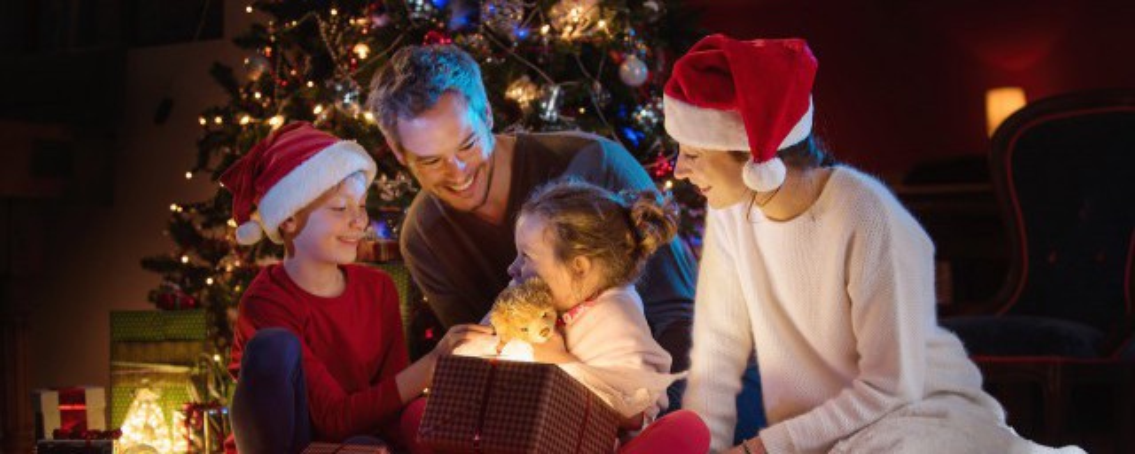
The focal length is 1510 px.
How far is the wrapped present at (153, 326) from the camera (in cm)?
417.6
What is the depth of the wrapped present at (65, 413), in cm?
405.5
